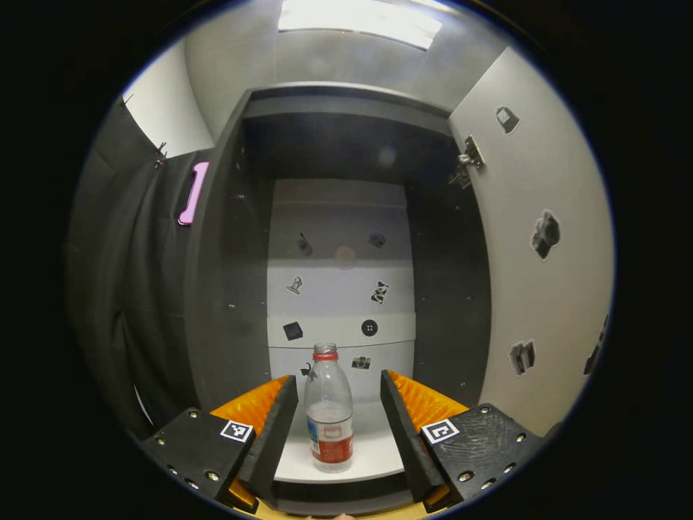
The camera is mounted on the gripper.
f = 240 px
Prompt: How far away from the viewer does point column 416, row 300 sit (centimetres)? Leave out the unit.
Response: 51.6

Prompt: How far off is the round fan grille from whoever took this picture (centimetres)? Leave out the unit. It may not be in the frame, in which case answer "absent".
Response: absent

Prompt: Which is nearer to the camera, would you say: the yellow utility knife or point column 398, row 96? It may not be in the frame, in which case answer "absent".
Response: absent

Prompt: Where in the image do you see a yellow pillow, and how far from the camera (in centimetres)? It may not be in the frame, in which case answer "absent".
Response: absent

